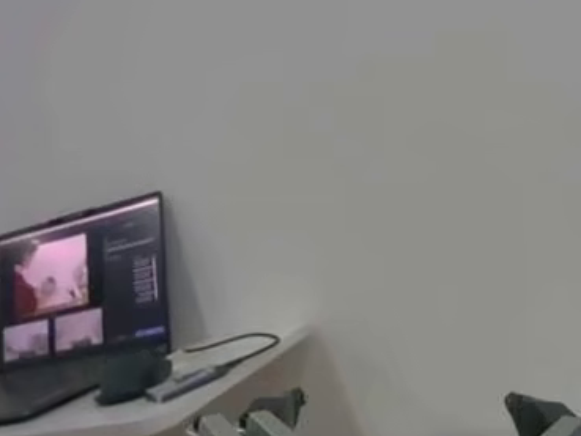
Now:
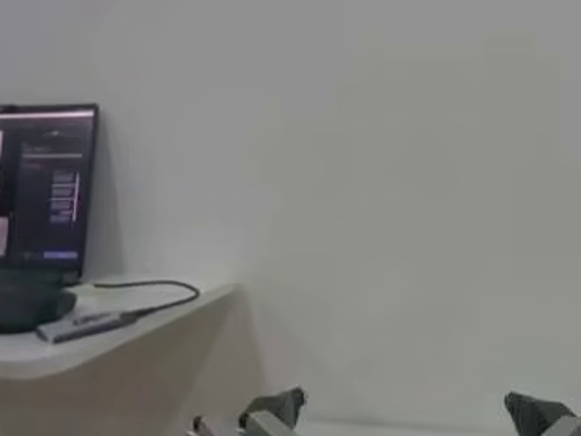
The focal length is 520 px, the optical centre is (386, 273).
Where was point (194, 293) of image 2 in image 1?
[274, 340]
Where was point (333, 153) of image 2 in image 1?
[376, 186]
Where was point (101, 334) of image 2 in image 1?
[201, 387]
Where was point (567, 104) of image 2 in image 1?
out of view
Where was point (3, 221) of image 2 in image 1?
[98, 311]
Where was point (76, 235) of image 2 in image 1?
[160, 311]
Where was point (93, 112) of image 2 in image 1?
[158, 199]
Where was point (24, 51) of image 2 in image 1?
[92, 159]
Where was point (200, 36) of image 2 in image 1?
[238, 110]
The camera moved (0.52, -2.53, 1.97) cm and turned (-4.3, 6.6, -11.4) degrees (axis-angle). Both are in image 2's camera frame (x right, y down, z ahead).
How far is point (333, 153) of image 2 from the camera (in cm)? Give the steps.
In image 1: (376, 186)
Lens distortion: small
Corrected for the turn = (376, 186) rotated by (4.3, -6.6, 11.4) degrees = (337, 138)
Disparity in y = 138 - 153 = -15 px
Pixels from centre = 138 - 273 = -135 px
Depth = (focal length × move down - pixels from centre × move ahead) / disparity = (520 × (-2.53) - (-135) × 1.97) / (-15) = (-1315.6 - (-265.95)) / (-15) = -1049.65 / (-15) = 70.0 cm
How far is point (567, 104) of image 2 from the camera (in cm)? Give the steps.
In image 1: out of view, so can't triangulate
Depth by eye ≈ 64.1 cm
